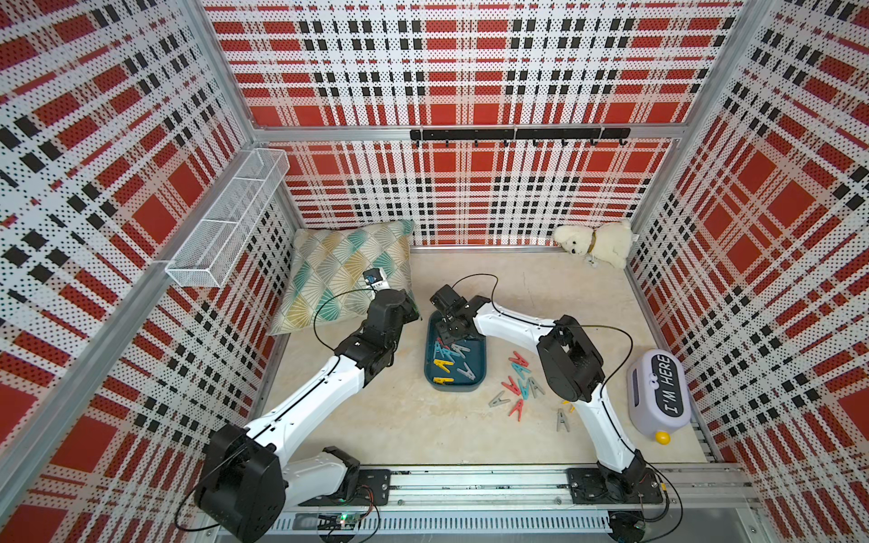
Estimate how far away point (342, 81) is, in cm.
83.0
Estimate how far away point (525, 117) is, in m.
0.91
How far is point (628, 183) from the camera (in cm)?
107.2
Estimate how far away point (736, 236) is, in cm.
78.7
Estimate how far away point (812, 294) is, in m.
0.62
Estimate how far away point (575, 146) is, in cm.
97.9
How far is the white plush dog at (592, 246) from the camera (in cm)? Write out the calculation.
Actual size ~ 14.3 cm
Edge pixels: (592, 226), (592, 266)
Size in pixels = 266 - 226 = 40 px
Focal length ~ 330 px
Distance from the camera = focal length * actual size / size in pixels = 330 * 14.3 / 40 = 118.0 cm
